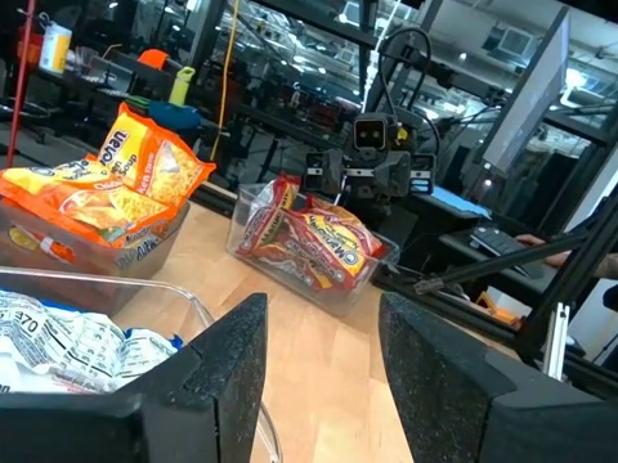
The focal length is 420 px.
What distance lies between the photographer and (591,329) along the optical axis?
3.012 meters

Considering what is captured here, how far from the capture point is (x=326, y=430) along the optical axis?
360mm

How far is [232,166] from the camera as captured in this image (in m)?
3.675

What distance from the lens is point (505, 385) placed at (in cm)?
6.2

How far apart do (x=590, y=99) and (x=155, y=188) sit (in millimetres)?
3901

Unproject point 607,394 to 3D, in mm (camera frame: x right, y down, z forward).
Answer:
(515, 282, 745)

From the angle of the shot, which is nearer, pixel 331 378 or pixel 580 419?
pixel 580 419

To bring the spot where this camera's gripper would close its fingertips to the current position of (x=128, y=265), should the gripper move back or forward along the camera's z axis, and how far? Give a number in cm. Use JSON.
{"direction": "forward", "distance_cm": 25.1}

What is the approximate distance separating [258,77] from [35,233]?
336.7 centimetres

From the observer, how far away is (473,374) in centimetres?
6.5

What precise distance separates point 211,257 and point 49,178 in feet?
0.900

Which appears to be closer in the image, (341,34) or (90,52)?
(90,52)

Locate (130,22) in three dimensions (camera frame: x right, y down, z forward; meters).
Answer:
(-1.417, -1.661, 3.218)

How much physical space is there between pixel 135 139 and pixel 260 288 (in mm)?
246

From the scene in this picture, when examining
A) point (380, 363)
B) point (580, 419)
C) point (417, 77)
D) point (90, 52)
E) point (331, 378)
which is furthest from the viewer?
point (90, 52)

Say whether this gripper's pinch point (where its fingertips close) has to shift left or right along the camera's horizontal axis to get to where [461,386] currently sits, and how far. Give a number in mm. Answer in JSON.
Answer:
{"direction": "right", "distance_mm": 20}

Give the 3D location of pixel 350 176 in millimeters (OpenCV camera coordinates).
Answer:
(58, -77, 594)

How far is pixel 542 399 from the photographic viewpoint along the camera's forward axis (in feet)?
0.190

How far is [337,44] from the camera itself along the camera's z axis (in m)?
3.367

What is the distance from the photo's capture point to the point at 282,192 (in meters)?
0.626

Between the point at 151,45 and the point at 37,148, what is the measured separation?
3.903 feet

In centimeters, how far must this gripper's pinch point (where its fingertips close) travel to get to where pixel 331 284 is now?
47.9

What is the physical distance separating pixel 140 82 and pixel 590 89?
3333 millimetres

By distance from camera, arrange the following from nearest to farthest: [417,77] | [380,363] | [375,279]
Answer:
1. [380,363]
2. [375,279]
3. [417,77]

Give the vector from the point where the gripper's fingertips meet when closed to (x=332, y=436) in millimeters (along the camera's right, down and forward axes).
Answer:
(17, 156, 247)

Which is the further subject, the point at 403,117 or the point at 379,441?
the point at 403,117

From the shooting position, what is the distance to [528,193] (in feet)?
11.765
